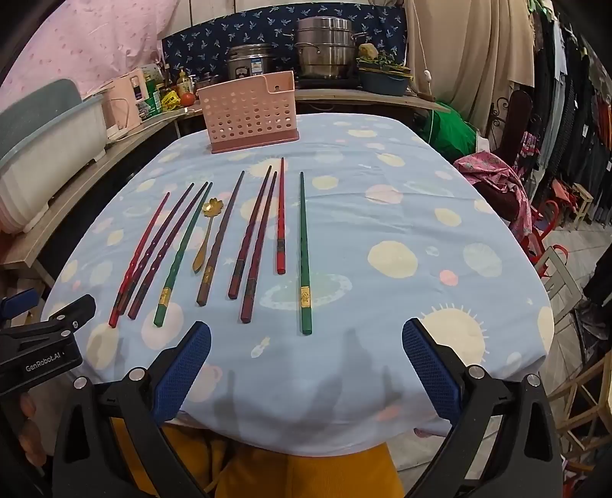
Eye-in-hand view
The distance from the camera to the point at (308, 427) is 0.122 metres.
The distance of the point at (308, 427) from the point at (199, 308) is about 0.130 metres.
The image puts the point at (417, 99) at a depth of 0.783 metres.
